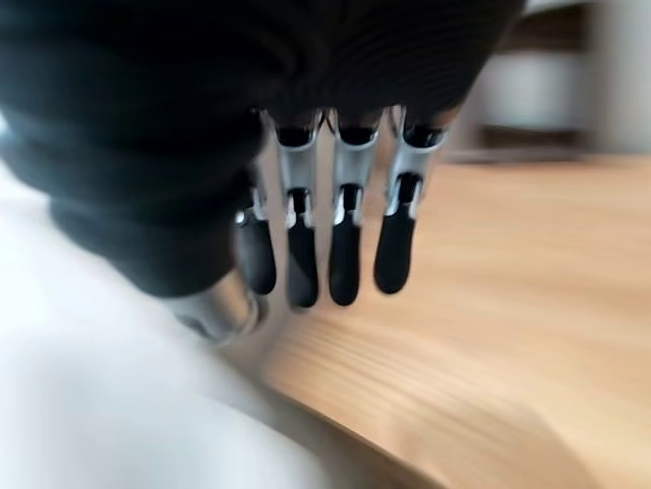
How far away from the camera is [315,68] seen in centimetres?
6.0

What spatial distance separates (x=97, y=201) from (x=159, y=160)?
0.61 inches

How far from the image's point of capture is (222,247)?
0.091 m

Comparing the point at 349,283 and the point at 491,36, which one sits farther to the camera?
the point at 349,283

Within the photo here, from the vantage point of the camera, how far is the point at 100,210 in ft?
0.212

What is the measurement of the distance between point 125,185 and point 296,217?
86mm

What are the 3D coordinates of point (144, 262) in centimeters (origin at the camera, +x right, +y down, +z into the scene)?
(-4.0, 0.1, 7.8)

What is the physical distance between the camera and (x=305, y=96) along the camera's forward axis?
0.223 ft

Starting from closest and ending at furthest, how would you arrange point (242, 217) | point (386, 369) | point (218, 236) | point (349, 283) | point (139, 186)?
point (139, 186)
point (218, 236)
point (242, 217)
point (349, 283)
point (386, 369)

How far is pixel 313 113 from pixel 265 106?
1.8cm

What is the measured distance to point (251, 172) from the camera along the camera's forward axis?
0.322 feet

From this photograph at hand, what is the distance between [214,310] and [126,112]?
6.9cm

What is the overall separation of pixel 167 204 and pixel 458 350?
343 millimetres

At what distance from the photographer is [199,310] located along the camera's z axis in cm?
10.4

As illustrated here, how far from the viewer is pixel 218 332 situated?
11.7 cm

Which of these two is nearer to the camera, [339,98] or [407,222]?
[339,98]

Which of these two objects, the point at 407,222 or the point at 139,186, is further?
the point at 407,222

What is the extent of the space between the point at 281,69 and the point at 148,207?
37 millimetres

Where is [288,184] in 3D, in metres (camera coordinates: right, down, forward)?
(-0.009, -0.031, 0.133)

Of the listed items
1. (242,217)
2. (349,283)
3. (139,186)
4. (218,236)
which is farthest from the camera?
(349,283)

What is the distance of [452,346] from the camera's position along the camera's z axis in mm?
340

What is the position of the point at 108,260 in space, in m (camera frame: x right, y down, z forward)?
(-0.048, 0.000, 0.076)

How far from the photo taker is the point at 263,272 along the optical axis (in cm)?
14.7
